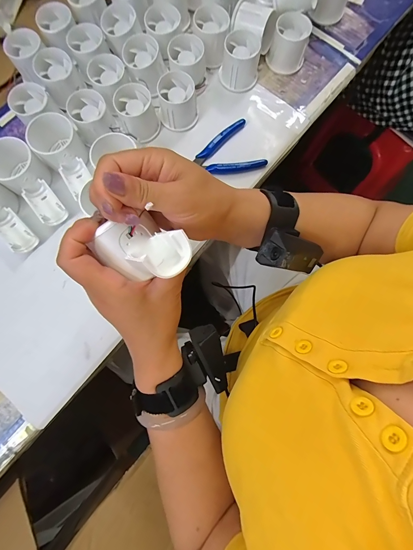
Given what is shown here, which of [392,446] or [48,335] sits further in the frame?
[48,335]

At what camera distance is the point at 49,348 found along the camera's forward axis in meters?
0.346

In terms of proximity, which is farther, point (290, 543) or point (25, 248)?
point (25, 248)

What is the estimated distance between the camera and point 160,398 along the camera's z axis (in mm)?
242

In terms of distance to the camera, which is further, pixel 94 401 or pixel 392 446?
pixel 94 401

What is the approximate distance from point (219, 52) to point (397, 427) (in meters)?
0.492

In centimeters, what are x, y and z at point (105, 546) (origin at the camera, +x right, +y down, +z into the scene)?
(-12.0, 32.4, 32.2)

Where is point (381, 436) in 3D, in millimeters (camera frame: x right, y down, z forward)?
(96, 88, 148)

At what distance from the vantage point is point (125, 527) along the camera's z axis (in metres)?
0.339

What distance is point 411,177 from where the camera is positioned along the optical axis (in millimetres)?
1231

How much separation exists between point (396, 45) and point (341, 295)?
2.352 feet

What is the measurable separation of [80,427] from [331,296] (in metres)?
0.794

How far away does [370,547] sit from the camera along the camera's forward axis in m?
0.128

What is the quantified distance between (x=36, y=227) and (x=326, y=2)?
543 millimetres

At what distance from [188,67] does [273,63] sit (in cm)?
13.9

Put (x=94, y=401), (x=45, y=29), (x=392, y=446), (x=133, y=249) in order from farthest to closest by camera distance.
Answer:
(x=94, y=401)
(x=45, y=29)
(x=133, y=249)
(x=392, y=446)

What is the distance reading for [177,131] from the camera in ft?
1.323

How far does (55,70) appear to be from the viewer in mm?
379

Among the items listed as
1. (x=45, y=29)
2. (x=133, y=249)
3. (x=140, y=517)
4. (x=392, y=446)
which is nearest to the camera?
(x=392, y=446)

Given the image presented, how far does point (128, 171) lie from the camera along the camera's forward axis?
0.194 metres

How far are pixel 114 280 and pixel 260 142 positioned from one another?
12.38 inches

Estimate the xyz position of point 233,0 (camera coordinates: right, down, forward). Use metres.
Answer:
(0.039, -0.398, 0.392)

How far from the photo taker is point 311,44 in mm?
423
